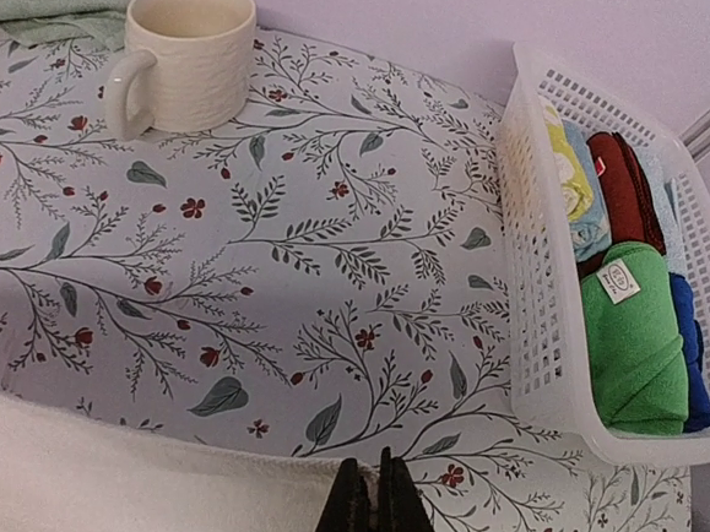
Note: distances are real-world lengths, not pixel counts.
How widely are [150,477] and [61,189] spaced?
7.83 inches

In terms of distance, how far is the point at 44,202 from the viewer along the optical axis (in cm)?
22.8

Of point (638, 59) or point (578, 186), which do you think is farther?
point (638, 59)

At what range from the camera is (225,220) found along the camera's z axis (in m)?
0.267

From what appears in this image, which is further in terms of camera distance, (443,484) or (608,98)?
(608,98)

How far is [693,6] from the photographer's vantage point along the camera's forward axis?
0.867 ft

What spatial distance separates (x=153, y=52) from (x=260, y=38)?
0.171 meters

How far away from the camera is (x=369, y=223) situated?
0.301 meters

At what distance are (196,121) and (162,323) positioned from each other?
14.5 cm

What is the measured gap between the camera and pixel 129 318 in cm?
22.0

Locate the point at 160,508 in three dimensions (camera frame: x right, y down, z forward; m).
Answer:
(-0.089, 0.109, 0.153)

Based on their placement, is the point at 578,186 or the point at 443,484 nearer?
the point at 443,484

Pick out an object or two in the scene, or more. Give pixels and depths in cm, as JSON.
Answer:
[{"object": "white basket", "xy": [526, 277], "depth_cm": 26.8}]

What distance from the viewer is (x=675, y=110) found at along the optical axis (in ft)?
1.258

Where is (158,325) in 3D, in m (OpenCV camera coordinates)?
(-0.114, 0.035, 0.224)

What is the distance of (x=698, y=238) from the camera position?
32.5 cm

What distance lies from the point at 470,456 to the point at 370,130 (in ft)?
0.874

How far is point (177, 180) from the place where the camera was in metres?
0.267
